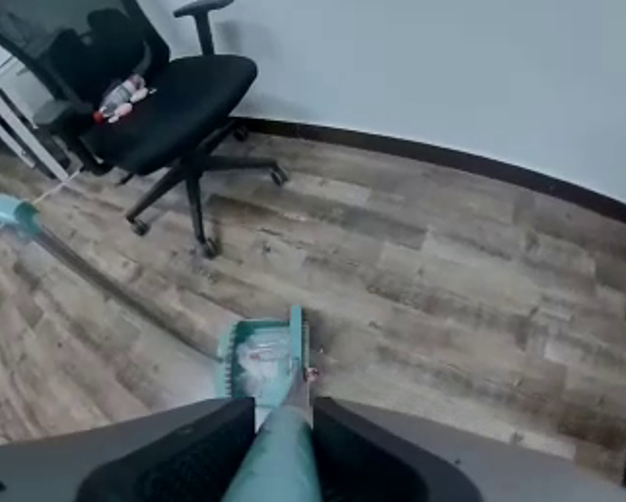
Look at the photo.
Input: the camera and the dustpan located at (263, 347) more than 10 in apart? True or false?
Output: true
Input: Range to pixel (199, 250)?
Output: about 1.016 m
